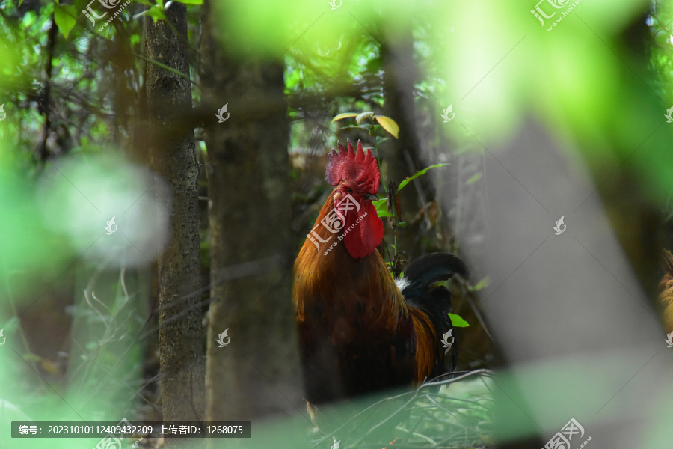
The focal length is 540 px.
Does the rooster near column 365, row 295 have a width larger than 60 cm? Reply YES or NO.
NO.
